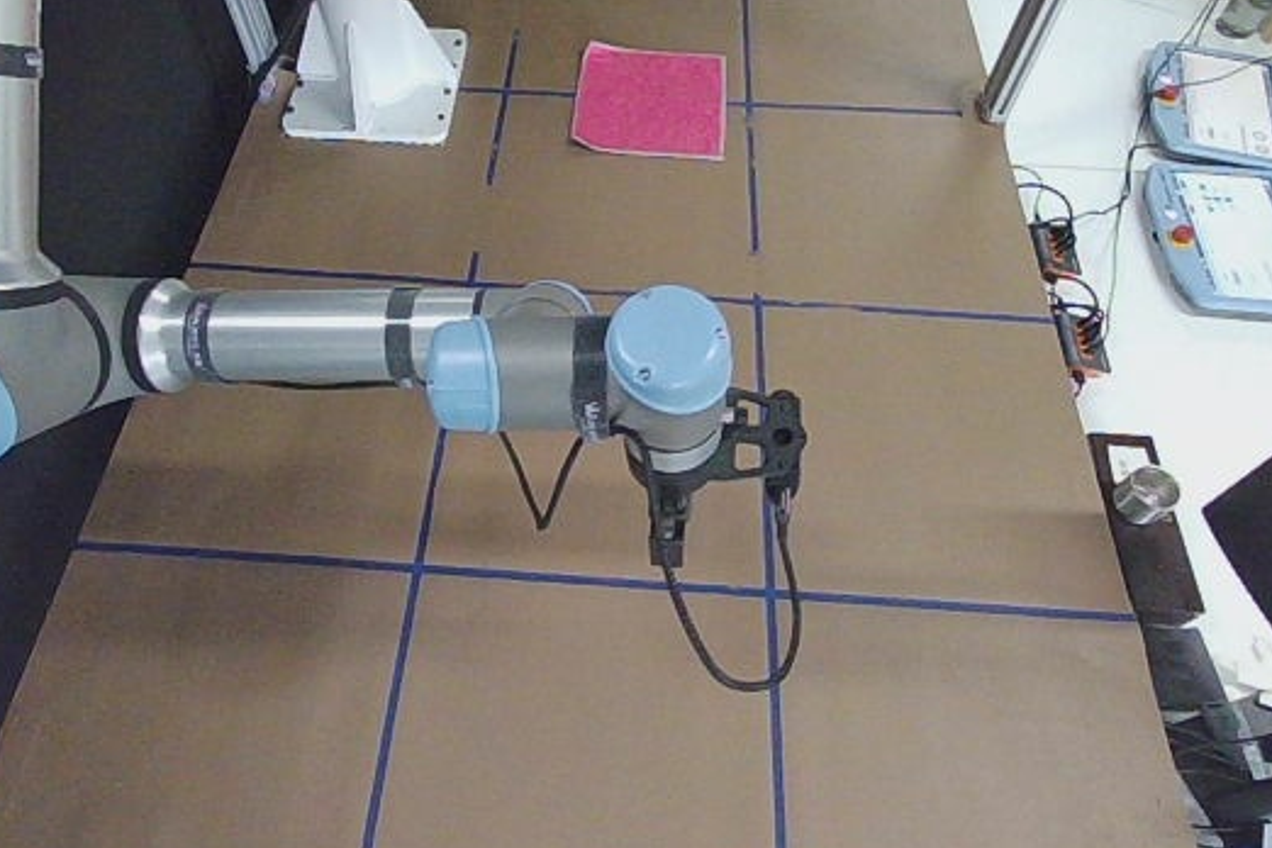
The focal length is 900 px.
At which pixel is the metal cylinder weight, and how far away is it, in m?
(1144, 495), 1.081 m
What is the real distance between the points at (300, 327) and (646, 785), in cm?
56.9
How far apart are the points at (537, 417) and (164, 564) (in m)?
0.670
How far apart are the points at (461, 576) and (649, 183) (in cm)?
64.5
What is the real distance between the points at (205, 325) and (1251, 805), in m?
1.139
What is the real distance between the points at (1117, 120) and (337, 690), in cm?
155.1
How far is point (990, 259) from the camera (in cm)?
127.7
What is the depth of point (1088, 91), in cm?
163.6
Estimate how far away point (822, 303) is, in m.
1.233
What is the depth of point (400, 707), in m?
0.936
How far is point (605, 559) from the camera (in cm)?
102.7
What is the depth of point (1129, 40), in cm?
172.0
